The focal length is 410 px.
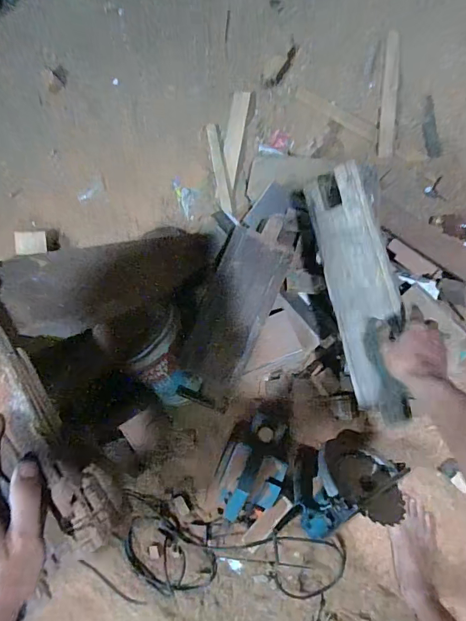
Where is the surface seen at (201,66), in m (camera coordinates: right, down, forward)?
(-0.094, -0.733, 1.214)

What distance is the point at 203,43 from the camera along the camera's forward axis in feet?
3.966

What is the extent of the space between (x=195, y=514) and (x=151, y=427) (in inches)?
9.89

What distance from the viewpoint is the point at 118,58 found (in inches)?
50.05

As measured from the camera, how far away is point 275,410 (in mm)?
962

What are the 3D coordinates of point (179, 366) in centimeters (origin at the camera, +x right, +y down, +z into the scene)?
(-11.3, 11.8, 85.7)

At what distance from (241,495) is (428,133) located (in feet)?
3.237

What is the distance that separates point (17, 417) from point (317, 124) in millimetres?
1032

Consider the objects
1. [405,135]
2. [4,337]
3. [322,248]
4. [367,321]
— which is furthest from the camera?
[405,135]

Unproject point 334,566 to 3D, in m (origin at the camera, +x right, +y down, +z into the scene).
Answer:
(0.248, 0.626, 0.995)

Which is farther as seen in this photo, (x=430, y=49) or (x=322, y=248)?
(x=430, y=49)

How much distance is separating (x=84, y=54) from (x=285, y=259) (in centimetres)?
100.2

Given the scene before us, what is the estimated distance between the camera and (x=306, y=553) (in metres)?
0.993

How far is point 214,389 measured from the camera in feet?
2.838

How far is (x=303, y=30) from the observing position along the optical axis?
3.624ft

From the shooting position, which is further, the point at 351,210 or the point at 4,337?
the point at 351,210

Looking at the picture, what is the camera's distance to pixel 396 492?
0.879 metres

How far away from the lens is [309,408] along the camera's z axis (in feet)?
3.129

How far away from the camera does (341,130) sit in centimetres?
108.2

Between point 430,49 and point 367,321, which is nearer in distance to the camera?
point 367,321

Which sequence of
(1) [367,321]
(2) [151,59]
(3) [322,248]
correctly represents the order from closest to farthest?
1. (1) [367,321]
2. (3) [322,248]
3. (2) [151,59]

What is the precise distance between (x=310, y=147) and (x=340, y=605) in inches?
44.69

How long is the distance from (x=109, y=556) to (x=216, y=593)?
290mm
